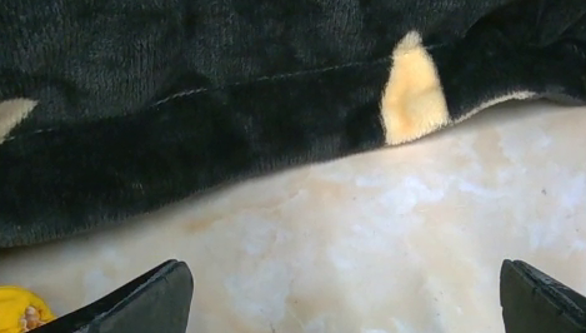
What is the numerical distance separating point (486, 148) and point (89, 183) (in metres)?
0.175

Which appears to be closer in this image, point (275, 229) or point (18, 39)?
point (18, 39)

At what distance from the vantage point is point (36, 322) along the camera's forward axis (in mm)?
185

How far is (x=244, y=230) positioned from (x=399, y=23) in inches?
4.47

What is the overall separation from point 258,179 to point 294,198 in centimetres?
1.9

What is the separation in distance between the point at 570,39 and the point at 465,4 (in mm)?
80

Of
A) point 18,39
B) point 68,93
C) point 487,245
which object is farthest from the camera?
point 487,245

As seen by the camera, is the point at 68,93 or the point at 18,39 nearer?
the point at 18,39

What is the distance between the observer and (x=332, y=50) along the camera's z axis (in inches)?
9.16

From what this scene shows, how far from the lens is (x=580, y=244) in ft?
0.727

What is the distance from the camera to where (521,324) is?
0.408 feet

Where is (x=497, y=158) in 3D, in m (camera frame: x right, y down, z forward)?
(0.098, -0.004, 0.251)

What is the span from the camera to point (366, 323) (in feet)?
0.677

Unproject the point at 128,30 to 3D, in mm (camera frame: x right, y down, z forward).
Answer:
(-53, -44, 184)

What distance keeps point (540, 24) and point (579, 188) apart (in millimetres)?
84

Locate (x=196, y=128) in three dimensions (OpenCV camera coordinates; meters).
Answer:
(-0.037, -0.015, 0.219)

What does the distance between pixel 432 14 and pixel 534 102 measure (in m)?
0.078

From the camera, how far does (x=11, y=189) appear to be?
19.6cm

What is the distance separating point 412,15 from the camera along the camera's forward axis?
0.780 ft

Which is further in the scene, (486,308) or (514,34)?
(514,34)

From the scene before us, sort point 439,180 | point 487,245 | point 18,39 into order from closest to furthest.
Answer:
point 18,39 < point 487,245 < point 439,180

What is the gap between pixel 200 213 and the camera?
0.238 meters

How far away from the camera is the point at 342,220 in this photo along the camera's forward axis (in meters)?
0.234
